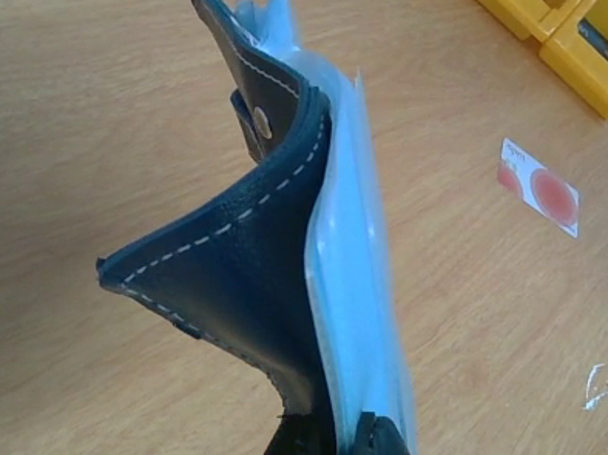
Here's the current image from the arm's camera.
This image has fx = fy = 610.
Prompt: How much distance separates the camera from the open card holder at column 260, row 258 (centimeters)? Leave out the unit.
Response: 8.4

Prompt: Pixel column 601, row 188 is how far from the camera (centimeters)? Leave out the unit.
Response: 52.8

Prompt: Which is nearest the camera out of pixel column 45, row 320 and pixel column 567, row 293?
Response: pixel column 45, row 320

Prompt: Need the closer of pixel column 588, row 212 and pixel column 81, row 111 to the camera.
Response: pixel column 81, row 111

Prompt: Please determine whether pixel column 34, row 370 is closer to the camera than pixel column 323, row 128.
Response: No.

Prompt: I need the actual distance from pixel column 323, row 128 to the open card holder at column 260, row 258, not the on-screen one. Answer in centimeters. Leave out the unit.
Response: 2.2

